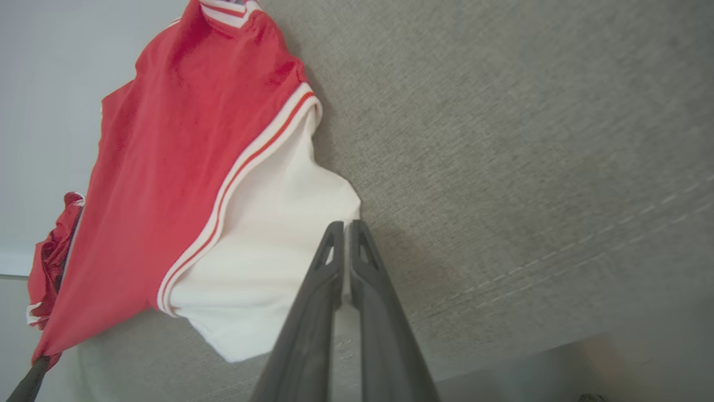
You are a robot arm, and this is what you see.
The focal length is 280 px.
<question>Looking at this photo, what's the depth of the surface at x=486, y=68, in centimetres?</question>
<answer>Approximately 10.5 centimetres.</answer>
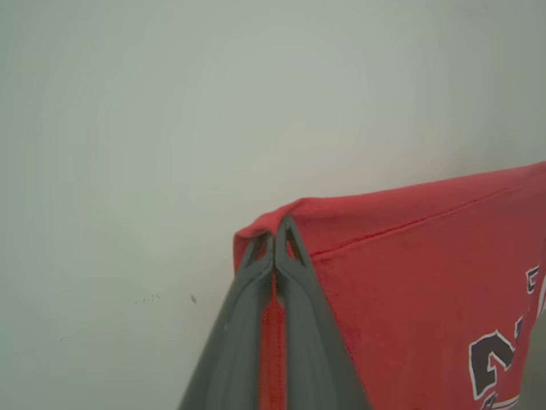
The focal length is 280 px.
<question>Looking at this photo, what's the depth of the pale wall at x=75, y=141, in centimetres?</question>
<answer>Approximately 24.9 centimetres.</answer>
